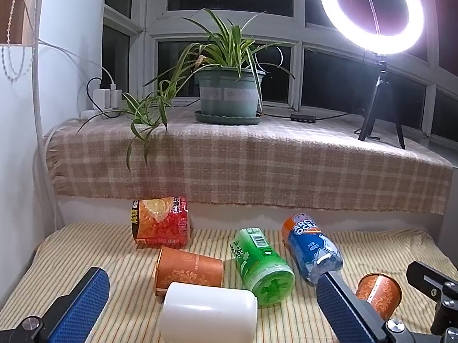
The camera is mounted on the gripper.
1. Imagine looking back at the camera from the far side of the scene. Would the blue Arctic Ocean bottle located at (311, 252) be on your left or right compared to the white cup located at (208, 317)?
left
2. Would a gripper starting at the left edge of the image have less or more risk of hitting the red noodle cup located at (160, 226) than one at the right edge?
more
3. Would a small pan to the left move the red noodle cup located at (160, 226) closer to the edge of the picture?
no
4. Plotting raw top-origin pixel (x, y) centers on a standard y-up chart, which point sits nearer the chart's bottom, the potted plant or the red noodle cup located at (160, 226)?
the potted plant
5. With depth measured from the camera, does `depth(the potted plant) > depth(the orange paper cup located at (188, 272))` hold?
yes
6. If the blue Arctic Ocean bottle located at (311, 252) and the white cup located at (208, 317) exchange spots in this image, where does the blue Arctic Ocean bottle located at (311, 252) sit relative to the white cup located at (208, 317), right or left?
left
